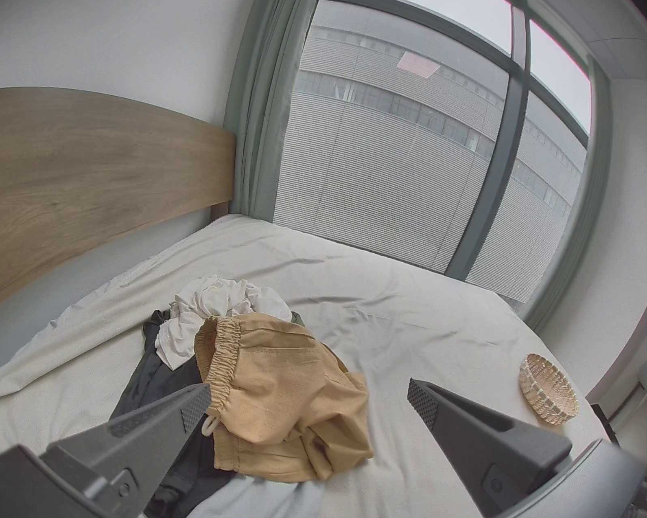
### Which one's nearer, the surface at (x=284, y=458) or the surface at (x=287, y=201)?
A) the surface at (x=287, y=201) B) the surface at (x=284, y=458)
B

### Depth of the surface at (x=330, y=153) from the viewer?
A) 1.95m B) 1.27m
B

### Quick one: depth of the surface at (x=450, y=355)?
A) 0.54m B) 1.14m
A

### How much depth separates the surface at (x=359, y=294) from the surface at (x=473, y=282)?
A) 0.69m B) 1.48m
A

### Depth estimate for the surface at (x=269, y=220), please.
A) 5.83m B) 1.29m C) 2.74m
B

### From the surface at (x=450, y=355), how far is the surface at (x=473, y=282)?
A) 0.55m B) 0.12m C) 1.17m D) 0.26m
C

